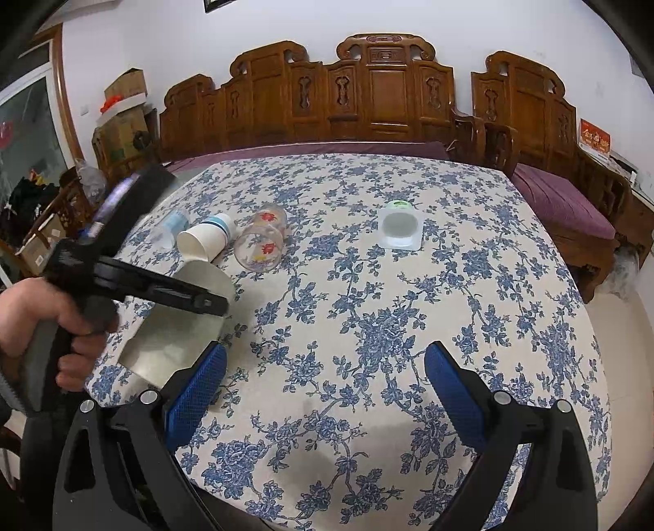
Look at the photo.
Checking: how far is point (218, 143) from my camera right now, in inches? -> 57.7 in
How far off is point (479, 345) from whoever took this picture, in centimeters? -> 22.8 cm
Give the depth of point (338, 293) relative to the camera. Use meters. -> 0.304 m
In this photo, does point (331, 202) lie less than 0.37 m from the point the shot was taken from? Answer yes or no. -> No
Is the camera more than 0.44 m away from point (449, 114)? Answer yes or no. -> Yes
